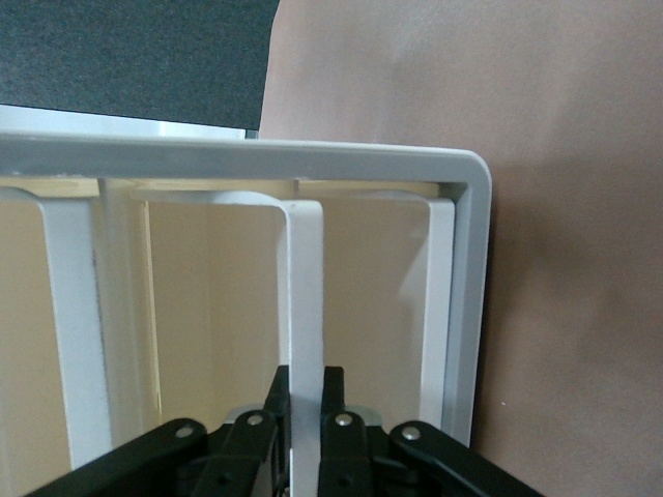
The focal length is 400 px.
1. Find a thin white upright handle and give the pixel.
column 304, row 299
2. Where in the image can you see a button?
not in the image
